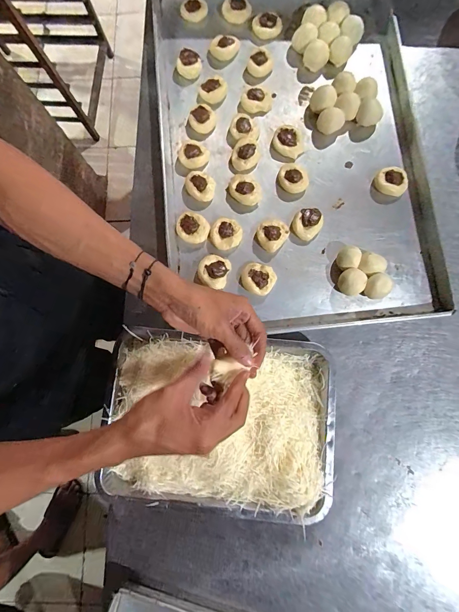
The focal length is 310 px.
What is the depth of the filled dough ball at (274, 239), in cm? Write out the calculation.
Edge pixels: (282, 222), (260, 247)
Physical span ≈ 5.8 cm
Span in pixels = sqrt((282 - 260)^2 + (247 - 222)^2) = 33 px
Distance from the camera = focal length * physical span / span in pixels = 310 * 5.8 / 33 = 54.5 cm
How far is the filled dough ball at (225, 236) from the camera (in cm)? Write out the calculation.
Edge pixels: (209, 234), (242, 234)
Physical span ≈ 5.8 cm
Span in pixels = 242 - 209 = 33 px
Distance from the camera = focal length * physical span / span in pixels = 310 * 5.8 / 33 = 54.5 cm
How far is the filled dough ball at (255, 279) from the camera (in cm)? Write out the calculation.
Edge pixels: (239, 279), (277, 279)
Physical span ≈ 6.3 cm
Span in pixels = 277 - 239 = 38 px
Distance from the camera = focal length * physical span / span in pixels = 310 * 6.3 / 38 = 51.4 cm
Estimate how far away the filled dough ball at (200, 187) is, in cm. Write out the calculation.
Edge pixels: (200, 171), (200, 202)
Physical span ≈ 5.6 cm
Span in pixels = 202 - 171 = 31 px
Distance from the camera = focal length * physical span / span in pixels = 310 * 5.6 / 31 = 56.0 cm
